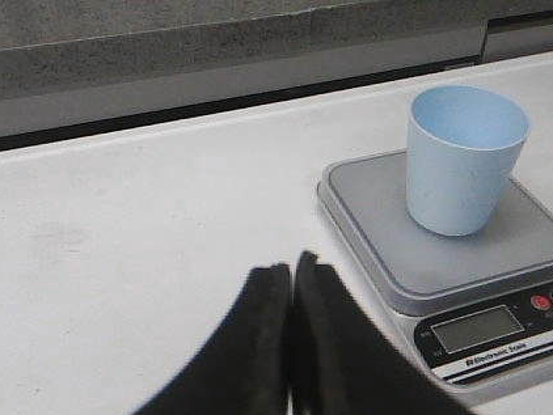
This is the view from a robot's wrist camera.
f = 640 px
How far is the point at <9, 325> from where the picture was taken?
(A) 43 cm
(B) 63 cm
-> A
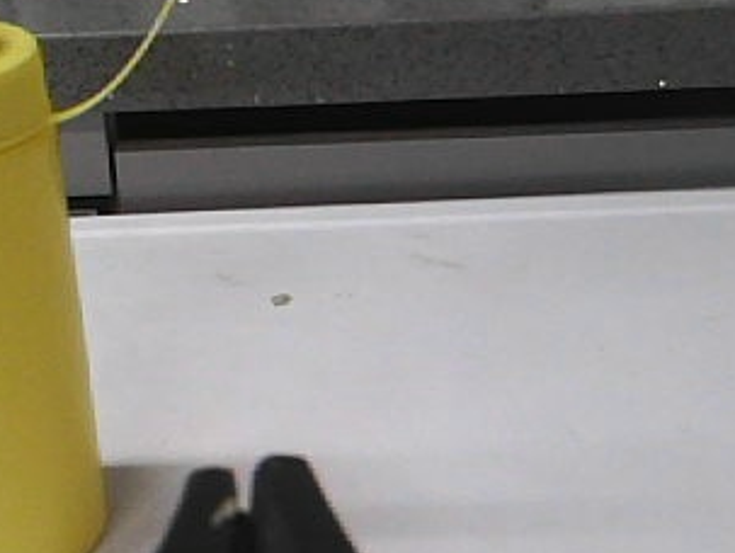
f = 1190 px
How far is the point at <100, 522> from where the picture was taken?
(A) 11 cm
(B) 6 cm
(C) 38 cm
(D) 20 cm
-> C
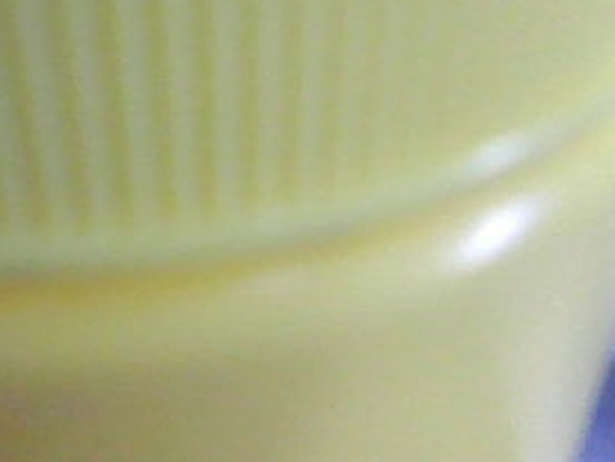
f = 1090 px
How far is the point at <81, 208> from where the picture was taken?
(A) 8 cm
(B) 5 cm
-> B
